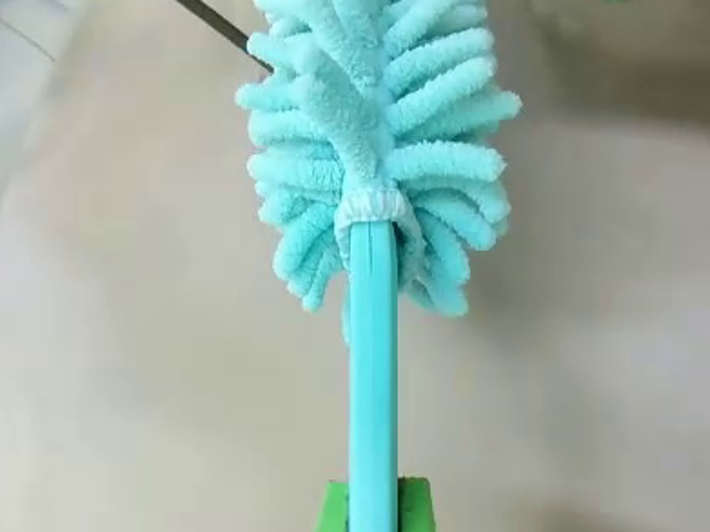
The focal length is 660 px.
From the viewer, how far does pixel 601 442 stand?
247 mm

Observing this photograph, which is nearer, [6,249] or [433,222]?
[433,222]

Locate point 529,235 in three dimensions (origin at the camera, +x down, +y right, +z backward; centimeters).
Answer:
(-1.5, 7.9, -28.9)

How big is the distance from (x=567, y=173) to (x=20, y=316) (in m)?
0.447

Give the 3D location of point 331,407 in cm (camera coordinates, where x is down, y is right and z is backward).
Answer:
(7.0, -1.2, -32.1)

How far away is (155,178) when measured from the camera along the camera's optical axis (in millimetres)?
449

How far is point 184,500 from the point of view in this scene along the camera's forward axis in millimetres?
357

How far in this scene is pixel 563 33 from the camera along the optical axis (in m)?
0.307

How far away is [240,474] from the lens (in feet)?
1.115

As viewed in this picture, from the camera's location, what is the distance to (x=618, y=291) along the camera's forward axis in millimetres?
261

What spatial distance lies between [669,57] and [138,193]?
1.166 ft

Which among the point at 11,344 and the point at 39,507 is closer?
the point at 39,507

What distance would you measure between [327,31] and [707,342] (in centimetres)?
19.4

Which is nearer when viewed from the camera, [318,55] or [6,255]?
[318,55]

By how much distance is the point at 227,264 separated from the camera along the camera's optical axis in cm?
38.6

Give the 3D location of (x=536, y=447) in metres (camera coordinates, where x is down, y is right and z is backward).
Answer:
(0.075, 0.077, -0.261)

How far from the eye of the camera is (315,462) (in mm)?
316

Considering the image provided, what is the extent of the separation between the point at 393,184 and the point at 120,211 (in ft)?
1.235

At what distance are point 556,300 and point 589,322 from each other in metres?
0.018

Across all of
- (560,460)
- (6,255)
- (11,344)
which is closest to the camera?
(560,460)

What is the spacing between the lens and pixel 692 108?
0.860ft

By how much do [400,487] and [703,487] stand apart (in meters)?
0.158

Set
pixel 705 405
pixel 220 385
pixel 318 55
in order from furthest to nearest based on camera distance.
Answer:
pixel 220 385
pixel 705 405
pixel 318 55
